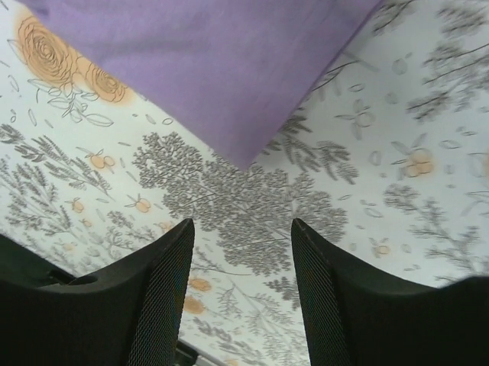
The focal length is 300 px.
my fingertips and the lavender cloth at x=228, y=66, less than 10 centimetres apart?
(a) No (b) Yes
b
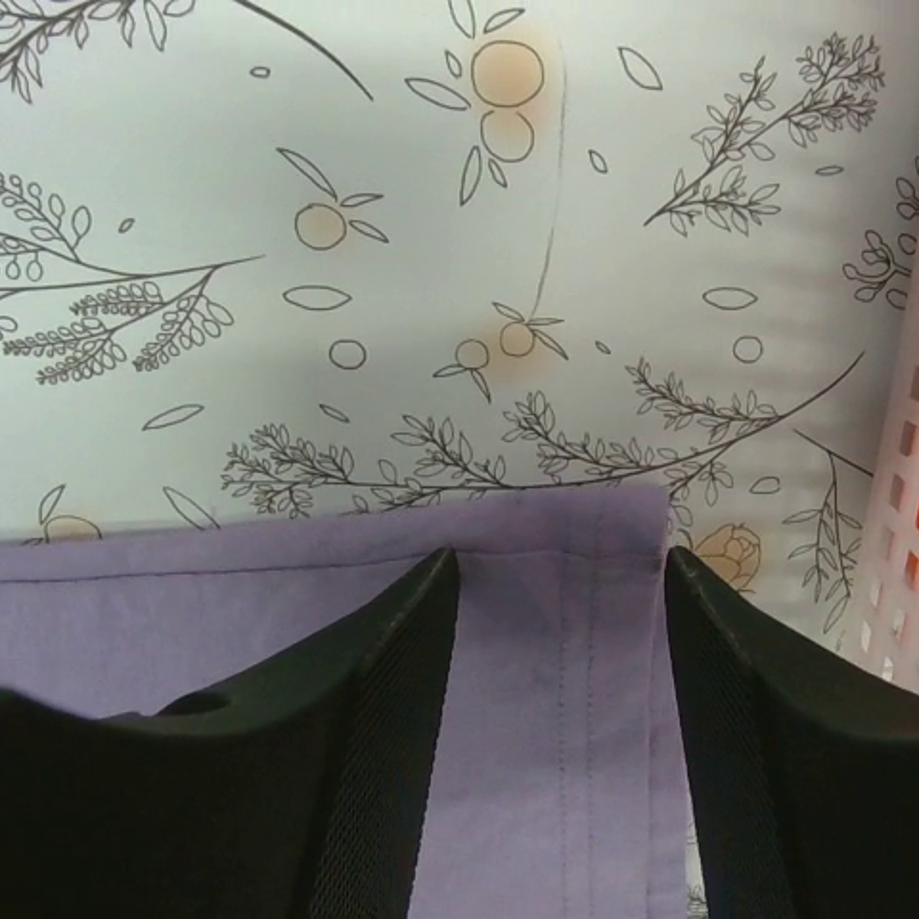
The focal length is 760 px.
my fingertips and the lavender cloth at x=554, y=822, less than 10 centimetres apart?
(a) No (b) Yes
b
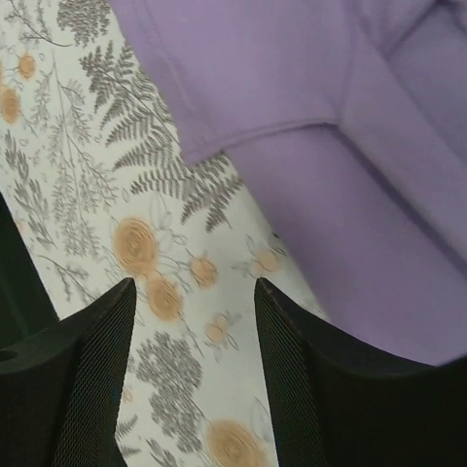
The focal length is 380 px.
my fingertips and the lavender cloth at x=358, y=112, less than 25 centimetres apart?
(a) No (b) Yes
b
